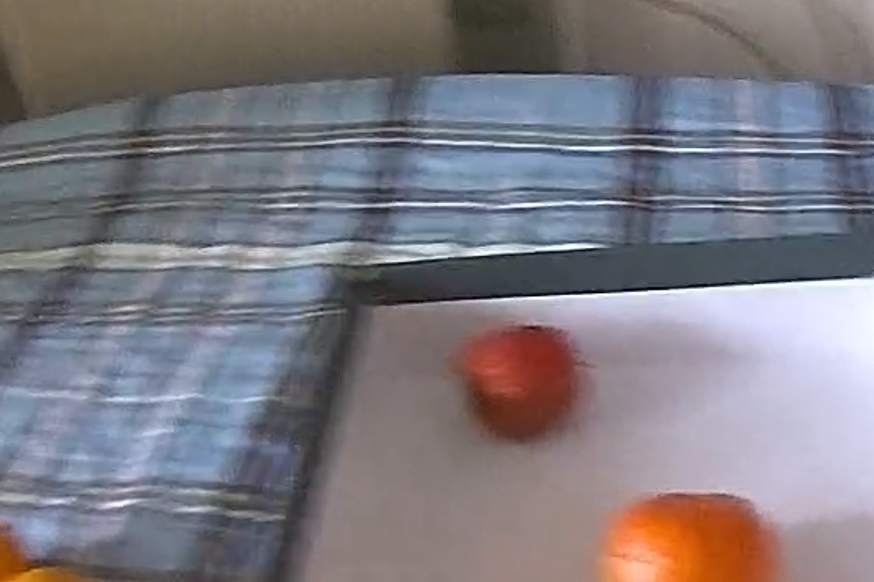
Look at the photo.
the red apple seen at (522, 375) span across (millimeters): 32
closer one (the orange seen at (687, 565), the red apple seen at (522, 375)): orange
